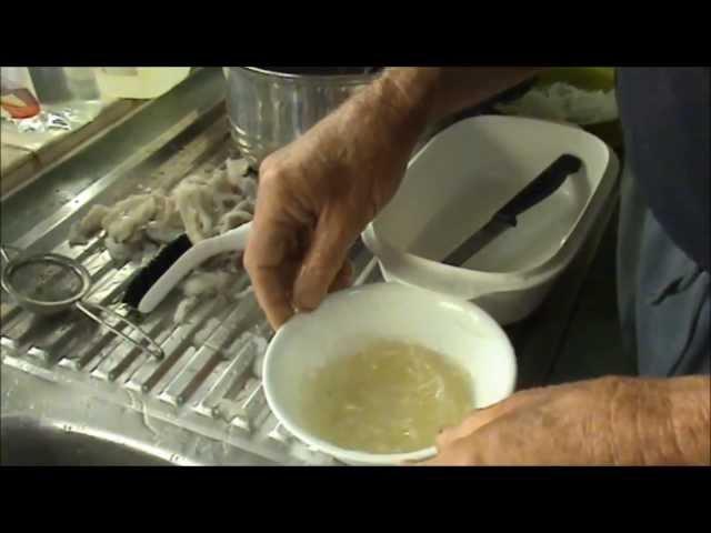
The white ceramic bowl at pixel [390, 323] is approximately 17 centimeters in width.
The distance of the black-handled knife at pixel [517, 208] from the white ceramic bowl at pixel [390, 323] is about 20 centimeters.
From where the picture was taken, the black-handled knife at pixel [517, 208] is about 111 centimeters away.
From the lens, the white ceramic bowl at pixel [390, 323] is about 97 centimeters away.
